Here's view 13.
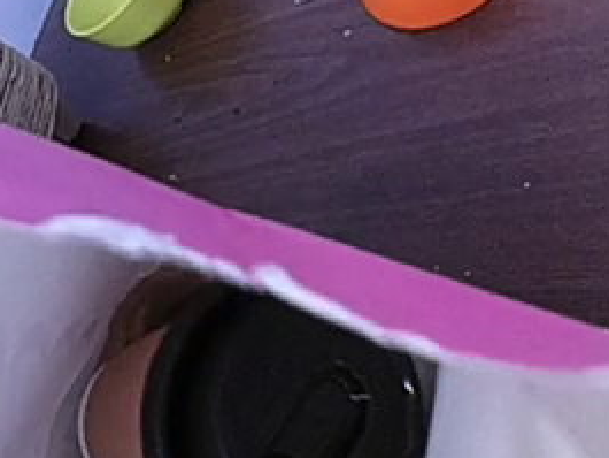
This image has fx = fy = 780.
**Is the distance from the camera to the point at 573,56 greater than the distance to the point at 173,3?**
No

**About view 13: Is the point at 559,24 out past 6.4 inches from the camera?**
Yes

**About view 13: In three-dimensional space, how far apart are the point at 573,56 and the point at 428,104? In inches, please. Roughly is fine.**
3 inches

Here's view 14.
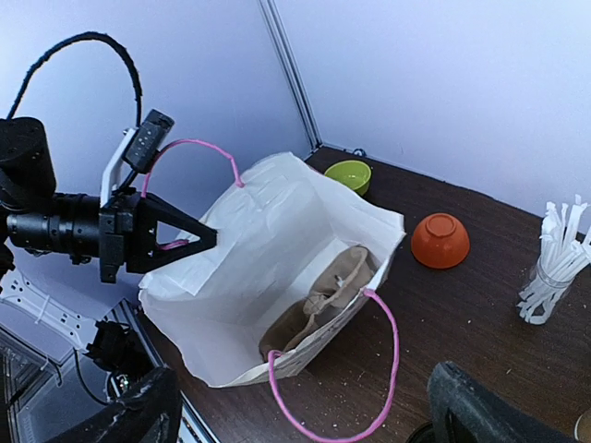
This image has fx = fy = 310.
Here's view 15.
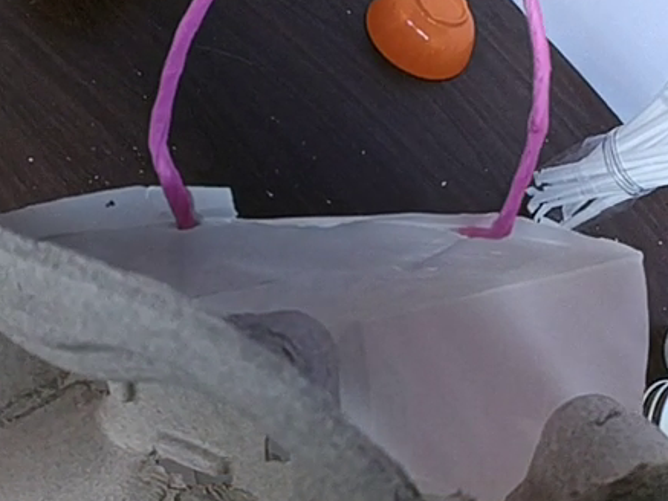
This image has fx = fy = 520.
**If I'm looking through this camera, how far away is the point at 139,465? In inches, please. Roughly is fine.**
About 5 inches from the camera.

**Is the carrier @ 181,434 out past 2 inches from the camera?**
Yes

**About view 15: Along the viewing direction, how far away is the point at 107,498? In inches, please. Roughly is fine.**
Depth: 4 inches.

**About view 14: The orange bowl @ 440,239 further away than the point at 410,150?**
No

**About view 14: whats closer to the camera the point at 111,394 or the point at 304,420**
Going with the point at 304,420.

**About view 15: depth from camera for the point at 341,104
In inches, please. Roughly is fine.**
The camera is 18 inches from the point at 341,104.

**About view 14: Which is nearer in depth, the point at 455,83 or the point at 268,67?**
It looks like the point at 455,83 is nearer.

